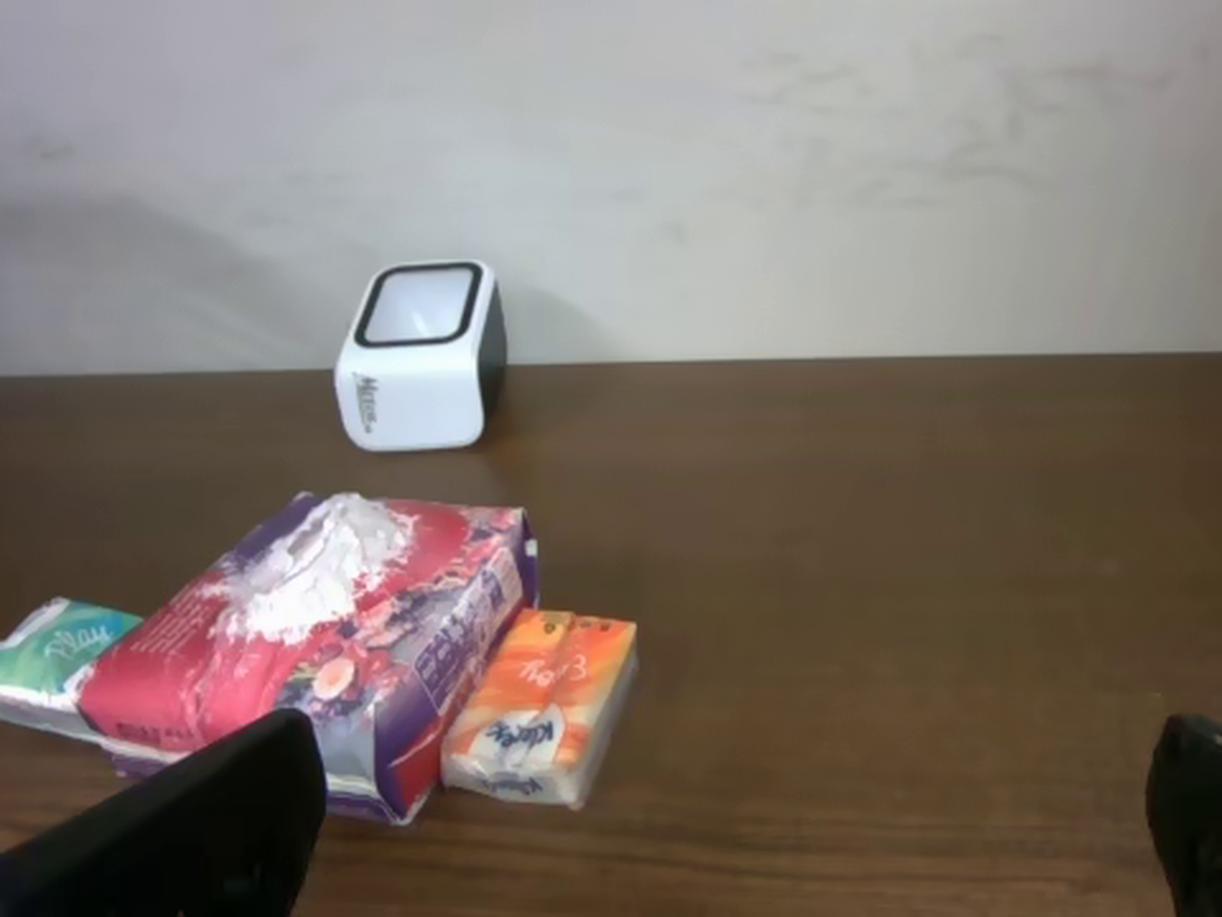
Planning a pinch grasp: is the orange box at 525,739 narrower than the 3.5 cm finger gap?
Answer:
no
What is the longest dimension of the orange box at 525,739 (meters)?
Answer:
It's 0.073 m long.
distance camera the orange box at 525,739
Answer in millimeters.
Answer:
Approximately 287 mm.
